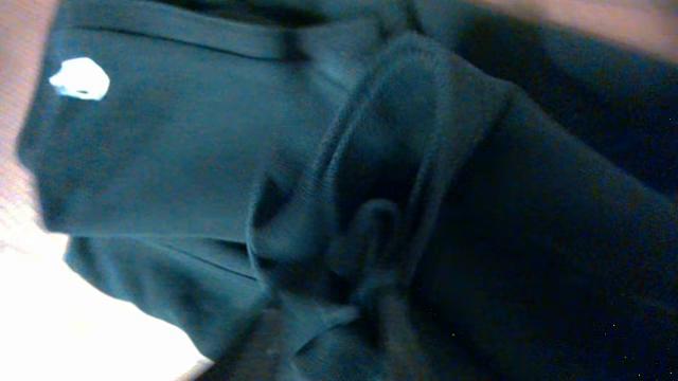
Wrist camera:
How far left/right must the TCP travel to sit in line with the small white label? In mm, please. Answer in JSON. Count right as positive.
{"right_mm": -103}
Give me the depth of the small white label. In mm, please. Answer in JSON.
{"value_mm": 137}
Looking through the gripper camera, what's the vertical distance between the gripper's aim line and the small white label? In mm, please. Answer in JSON. Use signs: + is up.
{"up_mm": 54}
